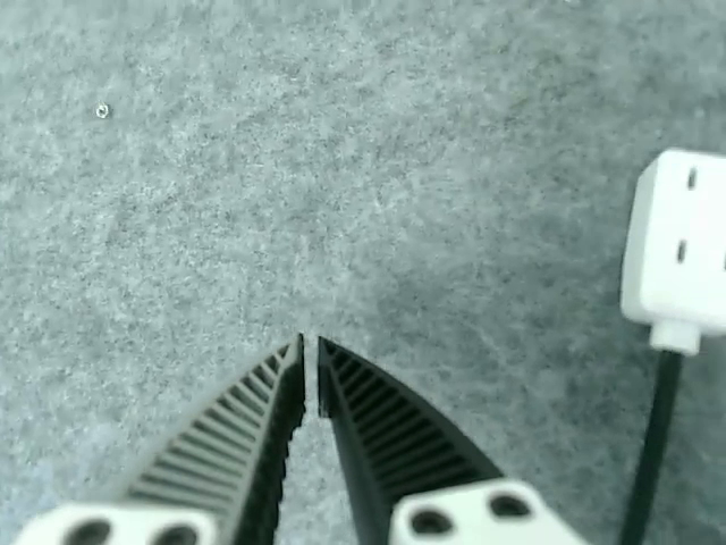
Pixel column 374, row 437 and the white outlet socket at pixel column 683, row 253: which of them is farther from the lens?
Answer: white outlet socket at pixel column 683, row 253
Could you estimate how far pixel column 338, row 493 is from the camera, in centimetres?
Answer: 16.2
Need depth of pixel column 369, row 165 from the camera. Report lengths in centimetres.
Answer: 18.0
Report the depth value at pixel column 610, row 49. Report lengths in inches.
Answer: 6.8
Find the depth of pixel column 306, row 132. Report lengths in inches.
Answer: 7.3
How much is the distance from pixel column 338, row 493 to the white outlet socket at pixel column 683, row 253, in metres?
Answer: 0.123
